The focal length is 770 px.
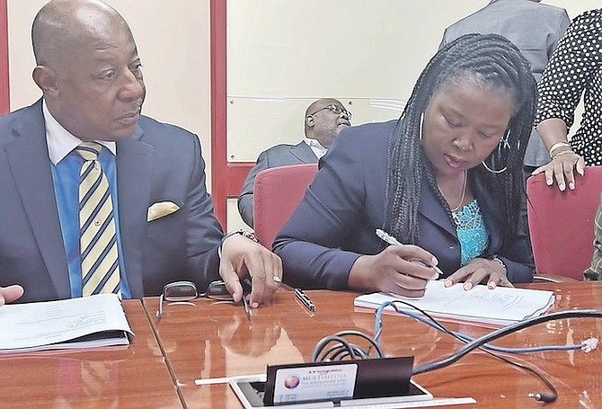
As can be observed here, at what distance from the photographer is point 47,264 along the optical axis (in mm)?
1421

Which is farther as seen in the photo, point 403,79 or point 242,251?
point 403,79

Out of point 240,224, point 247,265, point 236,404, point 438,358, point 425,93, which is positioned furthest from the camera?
point 240,224

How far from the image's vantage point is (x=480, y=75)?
5.35 feet

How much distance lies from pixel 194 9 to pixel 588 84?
1495 millimetres

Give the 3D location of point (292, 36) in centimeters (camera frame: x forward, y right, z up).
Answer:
(315, -4, 69)

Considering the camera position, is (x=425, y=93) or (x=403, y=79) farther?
(x=403, y=79)

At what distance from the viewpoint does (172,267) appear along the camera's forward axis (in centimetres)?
158

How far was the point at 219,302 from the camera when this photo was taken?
1.29 meters

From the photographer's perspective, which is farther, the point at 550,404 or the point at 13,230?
the point at 13,230

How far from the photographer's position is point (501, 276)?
1507 millimetres

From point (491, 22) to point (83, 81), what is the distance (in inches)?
52.4

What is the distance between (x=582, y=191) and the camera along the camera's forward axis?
6.25 ft

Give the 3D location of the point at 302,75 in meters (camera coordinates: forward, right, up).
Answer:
(3.18, 0.01, 0.54)

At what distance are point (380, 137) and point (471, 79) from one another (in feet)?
0.75

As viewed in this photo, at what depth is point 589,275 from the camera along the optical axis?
1.74 metres

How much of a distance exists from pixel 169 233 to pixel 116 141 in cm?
21

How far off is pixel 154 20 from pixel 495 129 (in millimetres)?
1647

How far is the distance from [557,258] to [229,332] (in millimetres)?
1114

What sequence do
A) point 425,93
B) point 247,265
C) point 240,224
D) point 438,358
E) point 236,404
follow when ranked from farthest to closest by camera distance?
1. point 240,224
2. point 425,93
3. point 247,265
4. point 438,358
5. point 236,404

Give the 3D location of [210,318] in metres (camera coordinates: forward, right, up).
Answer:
(1.18, -0.14, -0.18)

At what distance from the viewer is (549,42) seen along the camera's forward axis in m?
2.40

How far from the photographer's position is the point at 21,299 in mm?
1375
